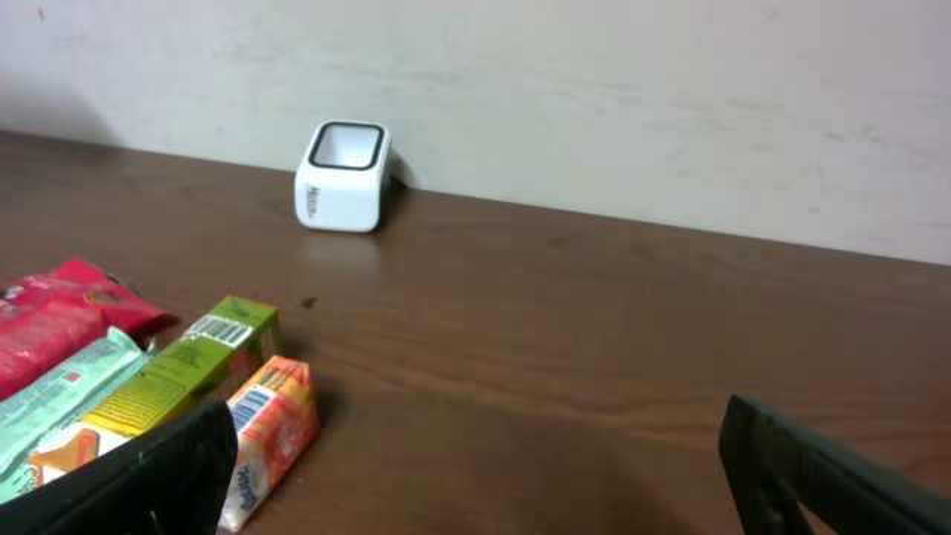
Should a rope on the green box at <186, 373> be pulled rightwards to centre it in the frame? yes
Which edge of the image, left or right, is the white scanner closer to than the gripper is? left
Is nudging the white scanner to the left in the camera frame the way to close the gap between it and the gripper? no
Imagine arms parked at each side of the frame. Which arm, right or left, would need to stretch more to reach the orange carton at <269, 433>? right
